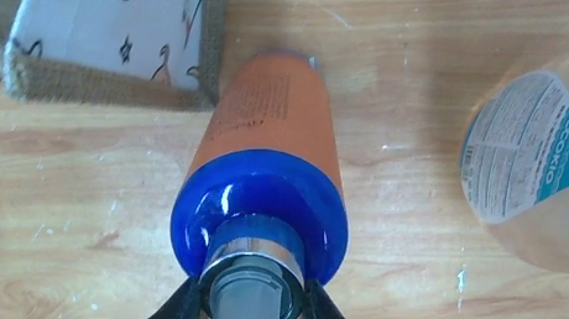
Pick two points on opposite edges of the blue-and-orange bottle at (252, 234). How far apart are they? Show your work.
Real size ≈ 5.5 cm
Edge pixels: (174, 246), (346, 221)
Size in the image = √((346 - 174)² + (246 - 221)²) = 174 px
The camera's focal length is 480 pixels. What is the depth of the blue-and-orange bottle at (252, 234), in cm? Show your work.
Distance from the camera = focal length × real size / size in the image = 480 × 5.5 / 174 = 15.2 cm
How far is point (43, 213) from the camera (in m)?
0.296
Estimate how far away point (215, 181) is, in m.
0.144
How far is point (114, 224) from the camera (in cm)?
29.4
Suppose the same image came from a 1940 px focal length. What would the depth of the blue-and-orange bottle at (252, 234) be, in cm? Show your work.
Distance from the camera = focal length × real size / size in the image = 1940 × 5.5 / 174 = 61.3 cm
